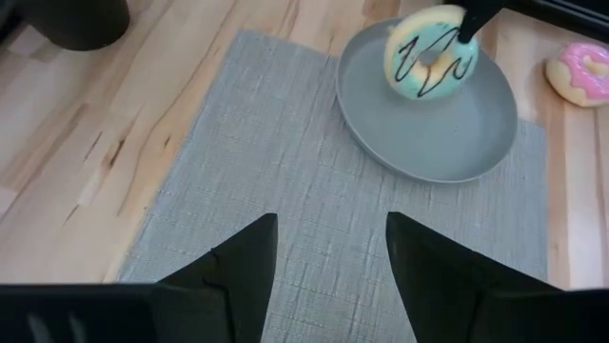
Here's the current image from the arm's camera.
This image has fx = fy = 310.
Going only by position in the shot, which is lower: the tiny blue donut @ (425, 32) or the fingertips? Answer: the fingertips
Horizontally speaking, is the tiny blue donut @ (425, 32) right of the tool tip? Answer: yes
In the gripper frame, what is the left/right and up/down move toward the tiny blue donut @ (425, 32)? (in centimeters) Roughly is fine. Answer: right by 9, up by 8
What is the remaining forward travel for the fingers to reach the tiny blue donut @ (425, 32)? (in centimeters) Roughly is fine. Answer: 19
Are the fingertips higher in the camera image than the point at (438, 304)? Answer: yes
